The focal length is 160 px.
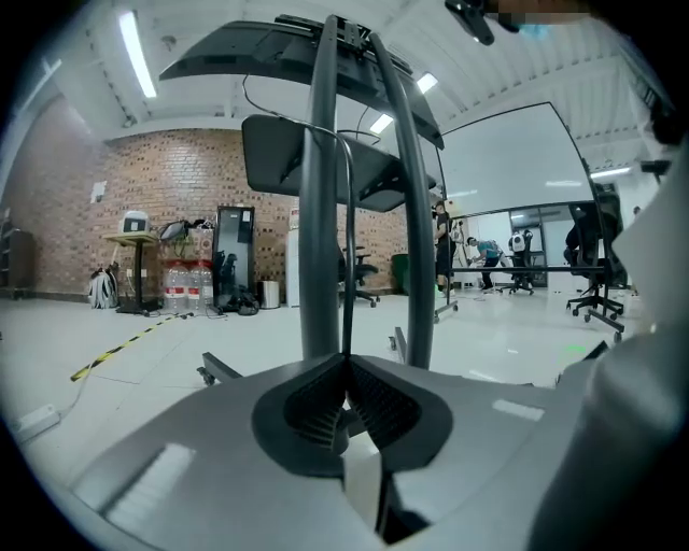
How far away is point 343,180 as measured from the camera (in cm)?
39.5

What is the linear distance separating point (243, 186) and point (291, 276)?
1.347 m

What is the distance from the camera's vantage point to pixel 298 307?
5.591 feet

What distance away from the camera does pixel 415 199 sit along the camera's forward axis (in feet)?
0.902

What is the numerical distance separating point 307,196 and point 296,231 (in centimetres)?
166.5

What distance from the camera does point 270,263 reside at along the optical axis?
192.9 cm

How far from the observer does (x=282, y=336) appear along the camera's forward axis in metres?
0.879

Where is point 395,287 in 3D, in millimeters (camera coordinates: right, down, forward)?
(953, 236, 2873)

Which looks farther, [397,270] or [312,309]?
[397,270]

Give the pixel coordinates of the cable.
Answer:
(350, 269)

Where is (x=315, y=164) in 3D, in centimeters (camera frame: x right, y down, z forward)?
(-3.4, -14.0, 18.1)

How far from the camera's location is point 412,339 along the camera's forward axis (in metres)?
0.278

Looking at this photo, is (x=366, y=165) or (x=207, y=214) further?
(x=207, y=214)

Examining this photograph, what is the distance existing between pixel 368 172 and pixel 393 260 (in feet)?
8.170

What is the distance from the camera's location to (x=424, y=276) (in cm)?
27.1

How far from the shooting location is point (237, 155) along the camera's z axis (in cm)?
166.8

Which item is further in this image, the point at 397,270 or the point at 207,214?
the point at 397,270

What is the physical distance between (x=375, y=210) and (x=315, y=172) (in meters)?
0.432
